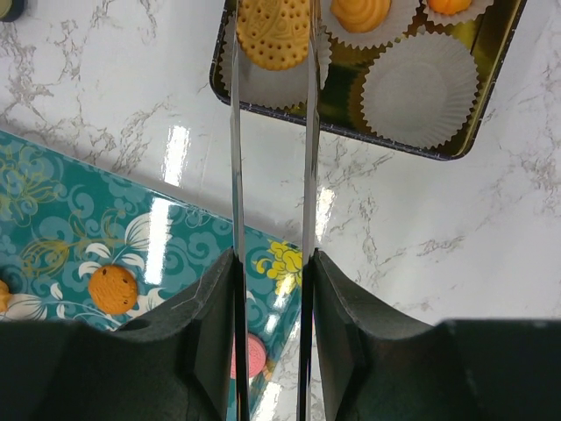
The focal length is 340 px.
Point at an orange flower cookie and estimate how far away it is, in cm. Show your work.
Pixel: (359, 17)
Edge pixels: (335, 16), (386, 16)
Span in the image = 386 − 335 = 51 px
True span ≈ 3.4 cm
Depth = focal length × true span / span in the image = 340 × 3.4 / 51 = 22.7 cm
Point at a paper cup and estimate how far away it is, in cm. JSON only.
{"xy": [422, 83], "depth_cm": 24.8}
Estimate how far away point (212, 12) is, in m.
0.248
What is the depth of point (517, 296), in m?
0.289
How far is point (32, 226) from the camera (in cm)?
28.2
